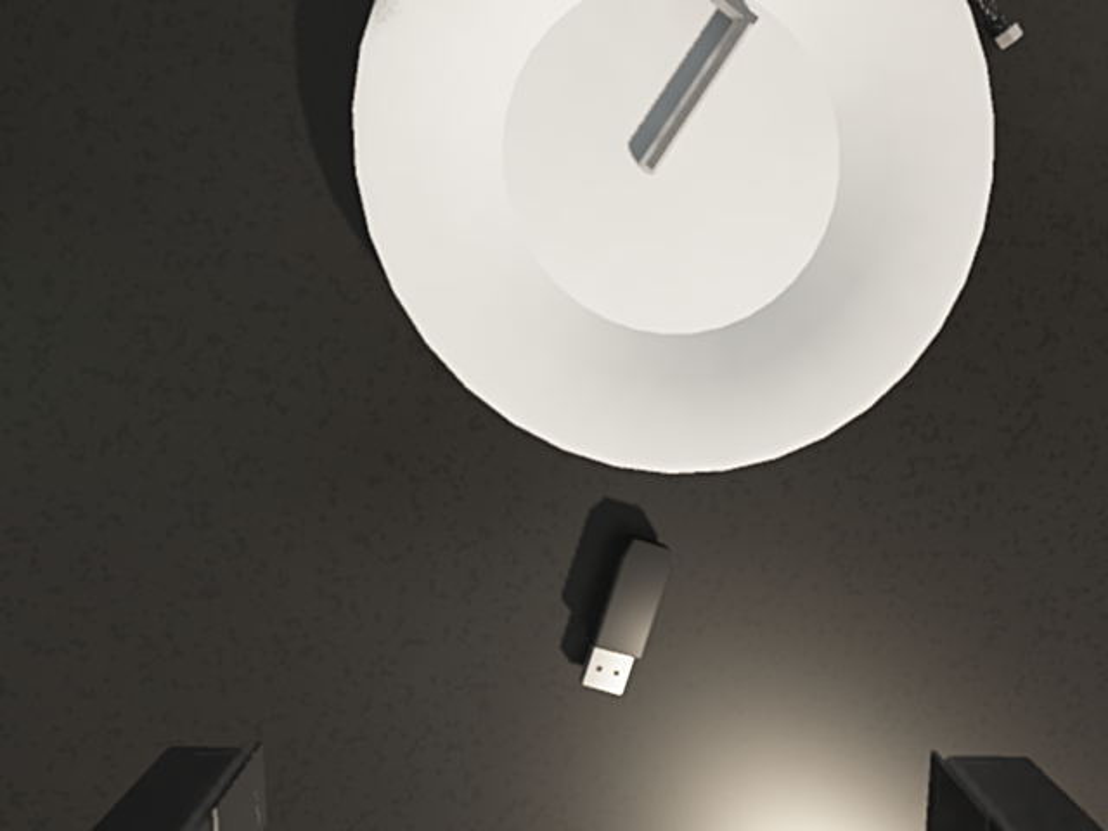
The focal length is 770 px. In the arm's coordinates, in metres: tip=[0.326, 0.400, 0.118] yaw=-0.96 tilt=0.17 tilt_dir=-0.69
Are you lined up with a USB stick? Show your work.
USB stick: at (625, 610)
Where the gripper would land: (514, 567)
Error right in the image ≈ 0.031 m
Error up in the image ≈ -0.010 m
Image right, in the arm's axes = (cos(yaw), sin(yaw)) = (cos(-0.96), sin(-0.96)) = (0.574, -0.819)
Image up, in the arm's axes = (-sin(yaw), cos(yaw)) = (0.819, 0.574)
Move = error right × image right + error up × image up = 0.031 × (0.574, -0.819) + (-0.010) × (0.819, 0.574) = (0.010, -0.031) m
New position = tip + move = (0.326, 0.400) + (0.010, -0.031) = (0.336, 0.369) m
Length of the move = √(0.010² + (-0.031)²) = 0.033 m
Lined up (within 0.02 m)? 0.033 ≥ 0.02, so no
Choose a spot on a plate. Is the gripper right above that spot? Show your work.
Plate: at (695, 255)
Where the gripper would land: (514, 567)
Error right in the image ≈ 0.051 m
Error up in the image ≈ 0.089 m
Image right, in the arm's axes = (cos(yaw), sin(yaw)) = (cos(-0.96), sin(-0.96)) = (0.574, -0.819)
Image up, in the arm's axes = (-sin(yaw), cos(yaw)) = (0.819, 0.574)
Move = error right × image right + error up × image up = 0.051 × (0.574, -0.819) + 0.089 × (0.819, 0.574) = (0.102, 0.009) m
New position = tip + move = (0.326, 0.400) + (0.102, 0.009) = (0.428, 0.409) m
Length of the move = √(0.102² + 0.009²) = 0.102 m
Lined up (within 0.02 m)? 0.102 ≥ 0.02, so no
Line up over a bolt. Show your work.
Bolt: at (999, 25)
Where the gripper would land: (514, 567)
Error right in the image ≈ 0.142 m
Error up in the image ≈ 0.157 m
Image right, in the arm's axes = (cos(yaw), sin(yaw)) = (cos(-0.96), sin(-0.96)) = (0.574, -0.819)
Image up, in the arm's axes = (-sin(yaw), cos(yaw)) = (0.819, 0.574)
Move = error right × image right + error up × image up = 0.142 × (0.574, -0.819) + 0.157 × (0.819, 0.574) = (0.210, -0.026) m
New position = tip + move = (0.326, 0.400) + (0.210, -0.026) = (0.536, 0.374) m
Length of the move = √(0.210² + (-0.026)²) = 0.212 m
Lined up before moving (within 0.02 m)? 0.212 ≥ 0.02, so no
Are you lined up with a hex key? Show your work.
Hex key: at (702, 83)
Where the gripper would land: (514, 567)
Error right in the image ≈ 0.050 m
Error up in the image ≈ 0.135 m
Image right, in the arm's axes = (cos(yaw), sin(yaw)) = (cos(-0.96), sin(-0.96)) = (0.574, -0.819)
Image up, in the arm's axes = (-sin(yaw), cos(yaw)) = (0.819, 0.574)
Move = error right × image right + error up × image up = 0.050 × (0.574, -0.819) + 0.135 × (0.819, 0.574) = (0.139, 0.037) m
New position = tip + move = (0.326, 0.400) + (0.139, 0.037) = (0.465, 0.437) m
Length of the move = √(0.139² + 0.037²) = 0.144 m
Lined up (within 0.02 m)? 0.144 ≥ 0.02, so no
